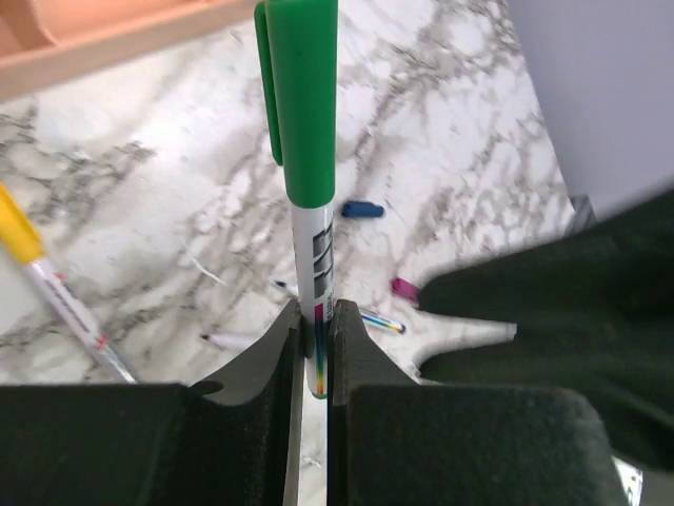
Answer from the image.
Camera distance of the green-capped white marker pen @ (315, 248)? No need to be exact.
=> About 99 millimeters
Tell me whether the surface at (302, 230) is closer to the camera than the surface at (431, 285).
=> Yes
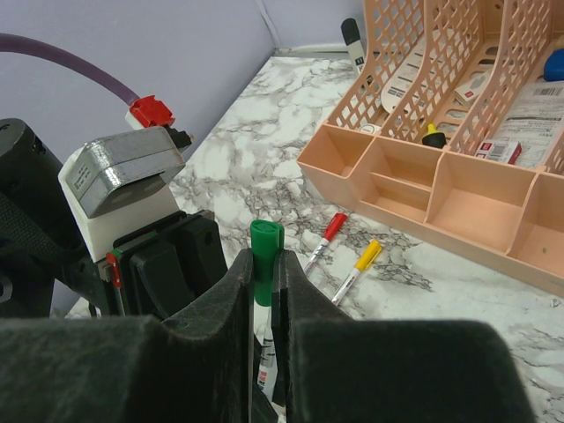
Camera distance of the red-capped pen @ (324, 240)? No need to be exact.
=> About 448 millimeters
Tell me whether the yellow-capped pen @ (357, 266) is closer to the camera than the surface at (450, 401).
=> No
